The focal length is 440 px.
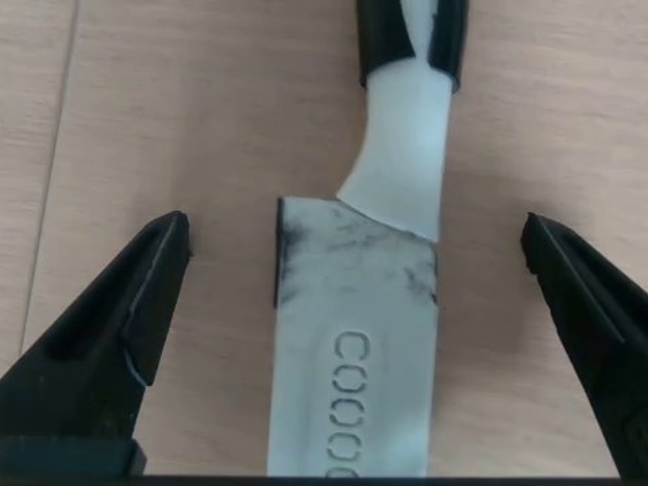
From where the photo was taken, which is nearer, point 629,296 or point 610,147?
point 629,296

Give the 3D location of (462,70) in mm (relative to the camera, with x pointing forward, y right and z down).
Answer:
(150, 47, -59)

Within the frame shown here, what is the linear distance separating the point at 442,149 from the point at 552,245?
4.2cm

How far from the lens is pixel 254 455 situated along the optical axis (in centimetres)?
13.8

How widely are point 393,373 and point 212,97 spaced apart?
106 mm

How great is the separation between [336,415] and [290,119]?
94 mm

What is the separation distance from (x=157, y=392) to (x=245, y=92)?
0.334 ft

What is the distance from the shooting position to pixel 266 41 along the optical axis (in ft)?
0.494

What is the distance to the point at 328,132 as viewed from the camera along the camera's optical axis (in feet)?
0.483

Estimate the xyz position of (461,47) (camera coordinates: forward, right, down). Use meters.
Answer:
(0.134, 0.042, -0.060)

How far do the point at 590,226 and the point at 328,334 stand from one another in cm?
9.5

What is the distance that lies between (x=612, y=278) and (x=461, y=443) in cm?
7.2

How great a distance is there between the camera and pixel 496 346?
5.58 inches

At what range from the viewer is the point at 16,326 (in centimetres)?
14.0

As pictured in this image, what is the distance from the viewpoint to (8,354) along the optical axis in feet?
0.457

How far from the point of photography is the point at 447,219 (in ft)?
0.475

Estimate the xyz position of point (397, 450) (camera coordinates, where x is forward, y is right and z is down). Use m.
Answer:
(0.125, 0.021, 0.059)

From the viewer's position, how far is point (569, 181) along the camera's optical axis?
14.7cm

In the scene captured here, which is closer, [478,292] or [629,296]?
[629,296]

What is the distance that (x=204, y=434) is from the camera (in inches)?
5.43
